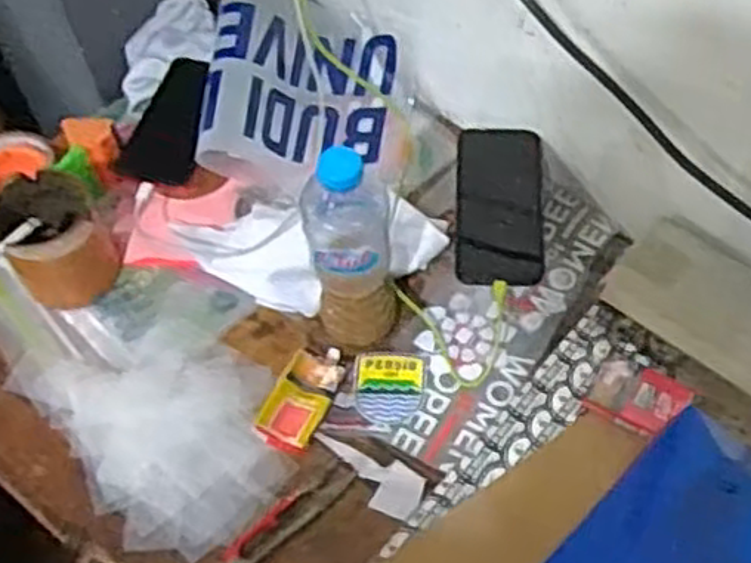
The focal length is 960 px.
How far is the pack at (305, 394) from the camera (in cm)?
78.8
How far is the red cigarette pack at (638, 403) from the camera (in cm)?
76.3
